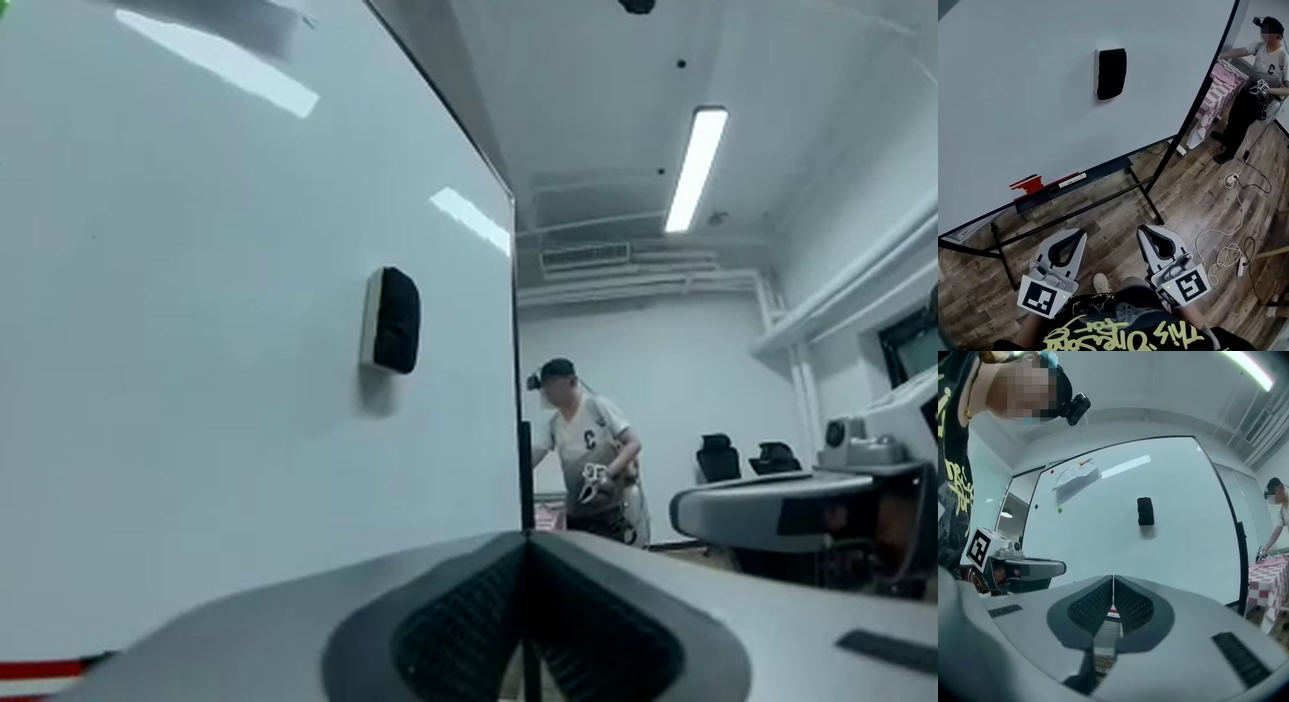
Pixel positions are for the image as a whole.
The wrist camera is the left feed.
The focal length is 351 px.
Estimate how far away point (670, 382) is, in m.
3.70
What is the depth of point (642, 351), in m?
3.85
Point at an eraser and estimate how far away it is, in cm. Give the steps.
Pixel: (392, 316)
Opposite edges: (363, 318), (418, 323)
Span in the image = sqrt((418 - 363)^2 + (323 - 318)^2) = 55 px
Real span ≈ 5.7 cm
Depth = focal length * real span / span in the image = 351 * 5.7 / 55 = 36.4 cm
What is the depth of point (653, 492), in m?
3.37
